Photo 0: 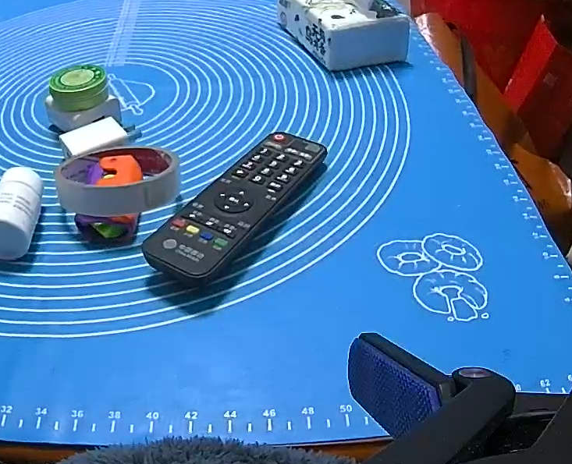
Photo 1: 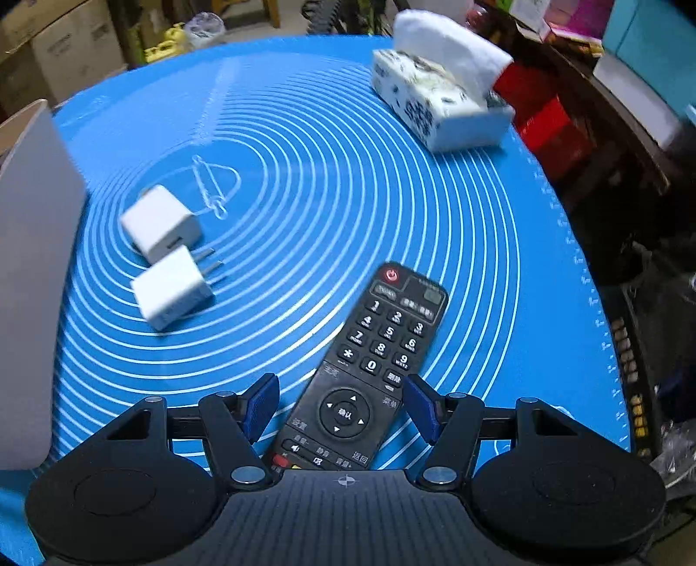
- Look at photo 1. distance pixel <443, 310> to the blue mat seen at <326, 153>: 0.17 m
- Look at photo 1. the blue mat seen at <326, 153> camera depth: 0.26 m
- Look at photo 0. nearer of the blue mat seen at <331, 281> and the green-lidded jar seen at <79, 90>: the blue mat
